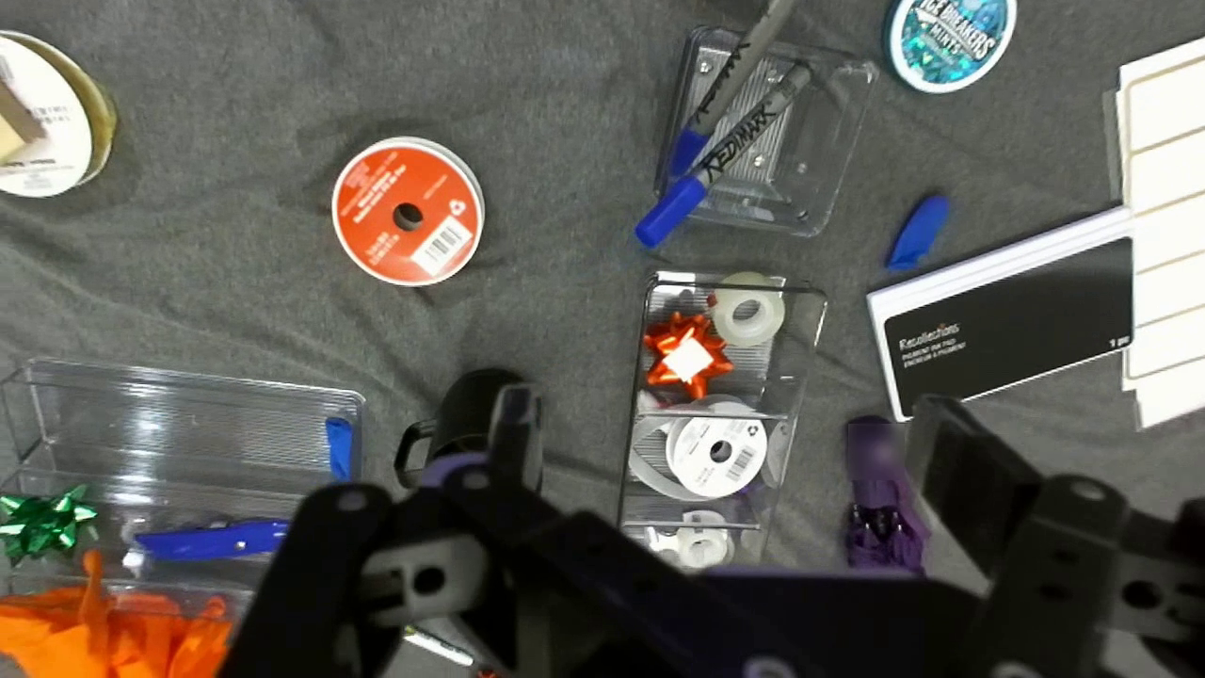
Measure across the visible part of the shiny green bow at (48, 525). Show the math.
Real size ≈ 4.7 cm
Edge pixels: (44, 496), (52, 554)
Size in pixels = sqrt((52 - 44)^2 + (554 - 496)^2) = 59 px
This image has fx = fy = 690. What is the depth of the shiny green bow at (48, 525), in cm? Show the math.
Depth = focal length * real size / size in pixels = 690 * 4.7 / 59 = 55.0 cm
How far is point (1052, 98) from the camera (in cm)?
47.9
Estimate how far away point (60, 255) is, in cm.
49.6
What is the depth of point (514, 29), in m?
0.442
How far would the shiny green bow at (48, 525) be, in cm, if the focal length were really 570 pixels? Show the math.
Depth = focal length * real size / size in pixels = 570 * 4.7 / 59 = 45.4 cm
